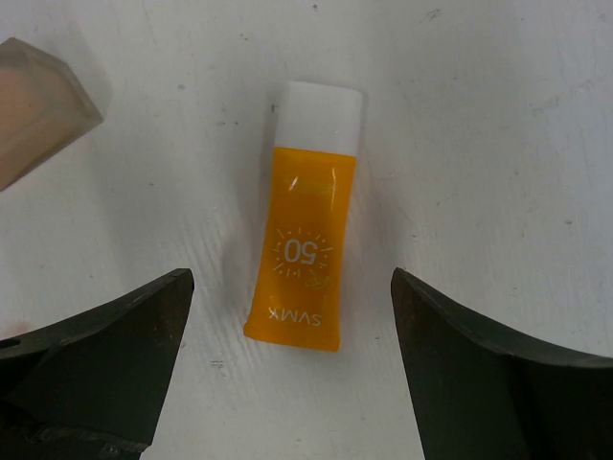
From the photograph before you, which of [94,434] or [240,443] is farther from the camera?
[240,443]

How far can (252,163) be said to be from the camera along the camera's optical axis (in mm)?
174

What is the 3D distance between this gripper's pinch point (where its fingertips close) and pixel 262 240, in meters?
0.04

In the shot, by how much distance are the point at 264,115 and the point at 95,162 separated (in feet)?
0.28

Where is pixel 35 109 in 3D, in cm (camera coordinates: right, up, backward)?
(-10.7, 5.0, -14.7)

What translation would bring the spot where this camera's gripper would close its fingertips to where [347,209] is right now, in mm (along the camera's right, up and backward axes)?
(24, 28, -13)

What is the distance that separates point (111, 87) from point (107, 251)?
0.08 m

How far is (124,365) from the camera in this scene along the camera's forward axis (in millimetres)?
95

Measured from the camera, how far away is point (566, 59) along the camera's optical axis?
0.534 feet

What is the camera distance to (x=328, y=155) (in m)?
0.15

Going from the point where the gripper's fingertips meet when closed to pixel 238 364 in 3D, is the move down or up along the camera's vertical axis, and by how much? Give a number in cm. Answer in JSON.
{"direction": "down", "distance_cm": 4.8}

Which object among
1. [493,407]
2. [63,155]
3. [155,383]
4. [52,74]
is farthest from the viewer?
[63,155]

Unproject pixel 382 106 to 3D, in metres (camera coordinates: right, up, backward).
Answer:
(0.034, 0.058, -0.169)

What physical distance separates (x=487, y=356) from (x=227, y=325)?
0.14 m

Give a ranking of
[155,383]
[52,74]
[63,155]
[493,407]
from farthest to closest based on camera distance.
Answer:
[63,155]
[52,74]
[155,383]
[493,407]

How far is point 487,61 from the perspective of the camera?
0.539ft

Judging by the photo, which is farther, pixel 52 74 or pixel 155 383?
pixel 52 74

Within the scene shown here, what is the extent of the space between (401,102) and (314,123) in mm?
45

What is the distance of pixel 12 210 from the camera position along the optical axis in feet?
0.60

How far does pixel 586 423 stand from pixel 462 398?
0.03 meters

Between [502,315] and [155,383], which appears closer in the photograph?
[155,383]

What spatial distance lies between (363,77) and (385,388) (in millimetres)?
149

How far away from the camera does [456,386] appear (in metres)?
0.09

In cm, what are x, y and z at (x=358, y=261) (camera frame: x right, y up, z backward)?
(2.5, -1.2, -17.8)

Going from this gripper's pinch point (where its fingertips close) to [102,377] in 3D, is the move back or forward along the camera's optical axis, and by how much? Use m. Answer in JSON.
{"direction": "back", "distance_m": 0.064}

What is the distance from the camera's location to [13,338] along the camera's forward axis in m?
0.08

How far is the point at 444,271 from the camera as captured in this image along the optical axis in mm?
177
